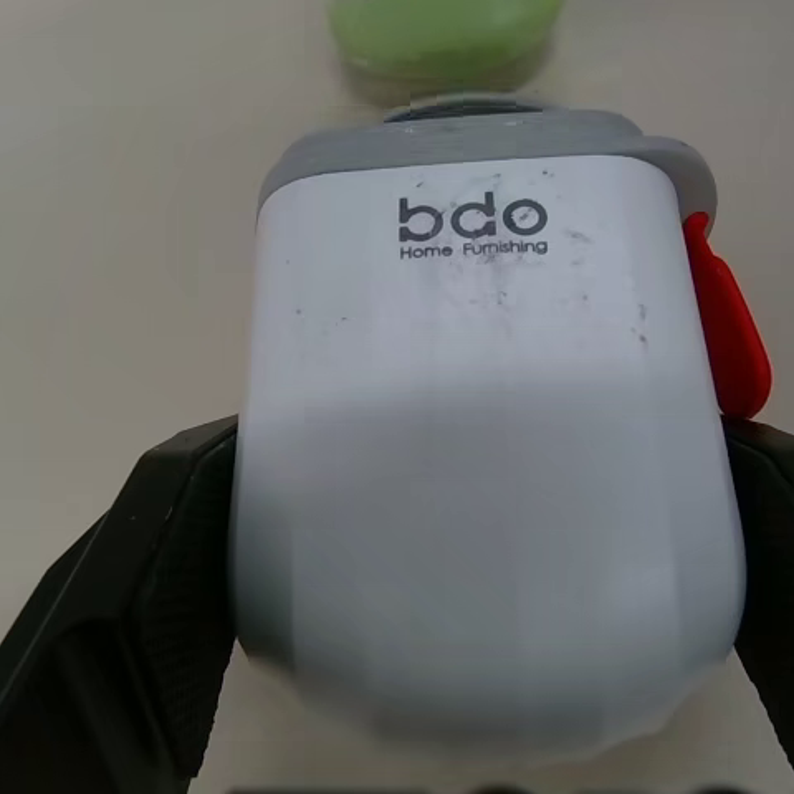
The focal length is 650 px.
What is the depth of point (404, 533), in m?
0.071
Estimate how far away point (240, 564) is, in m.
0.076
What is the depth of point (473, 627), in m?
0.070
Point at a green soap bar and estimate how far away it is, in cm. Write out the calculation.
Pixel: (407, 40)
Opposite edges: (336, 40), (541, 40)
Size in pixels = 541 - 336 = 205 px
True size: about 4.7 cm
Depth = focal length * true size / size in pixels = 650 * 4.7 / 205 = 14.9 cm
